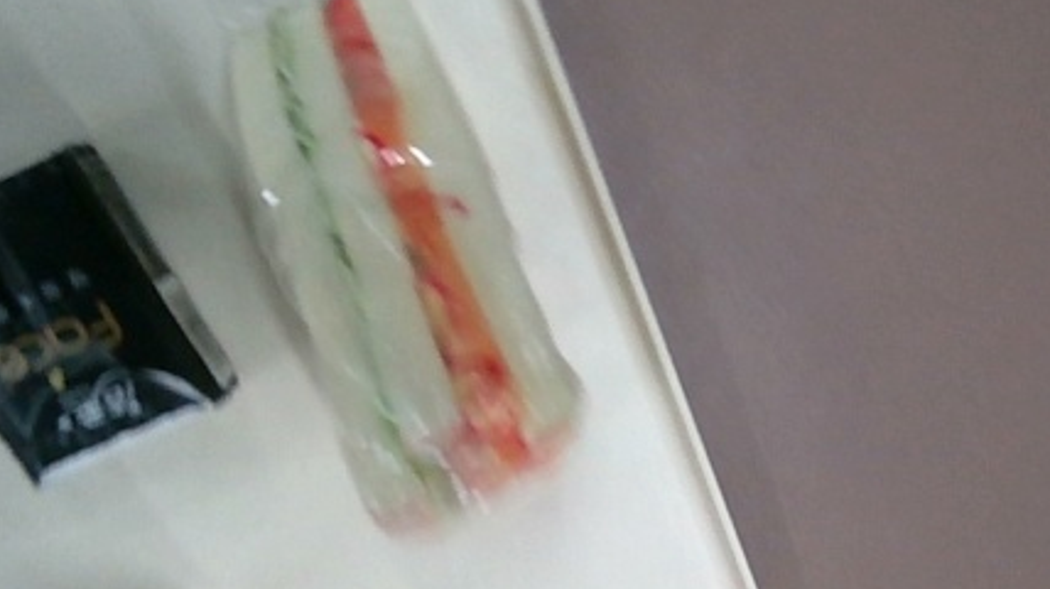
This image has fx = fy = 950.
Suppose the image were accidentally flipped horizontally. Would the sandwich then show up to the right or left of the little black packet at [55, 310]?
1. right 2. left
2
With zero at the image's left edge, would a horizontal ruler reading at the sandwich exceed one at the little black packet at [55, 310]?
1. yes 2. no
1
